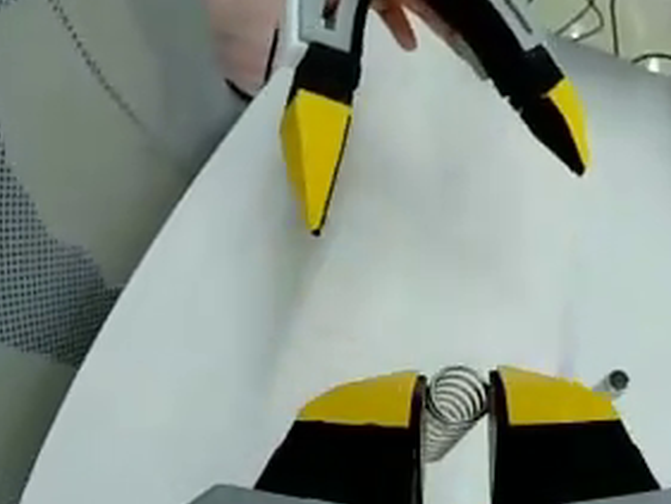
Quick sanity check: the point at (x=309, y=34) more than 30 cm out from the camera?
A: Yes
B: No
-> B: No
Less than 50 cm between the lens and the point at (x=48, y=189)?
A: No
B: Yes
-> B: Yes
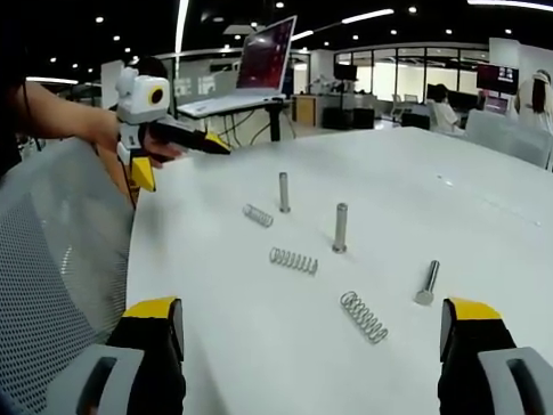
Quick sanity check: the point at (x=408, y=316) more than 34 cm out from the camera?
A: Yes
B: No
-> B: No
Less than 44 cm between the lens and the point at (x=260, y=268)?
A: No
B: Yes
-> B: Yes
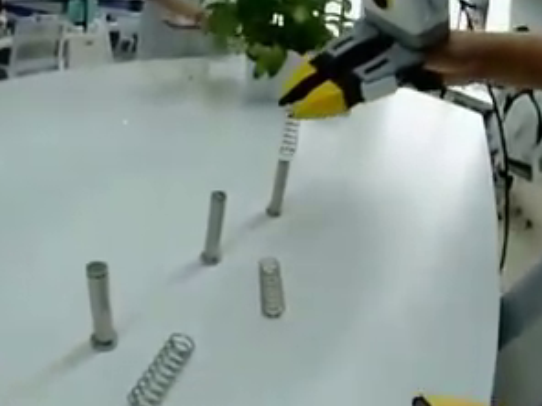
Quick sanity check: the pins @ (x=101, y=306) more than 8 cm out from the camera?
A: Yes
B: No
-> A: Yes
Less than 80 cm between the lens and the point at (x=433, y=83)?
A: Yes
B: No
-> A: Yes
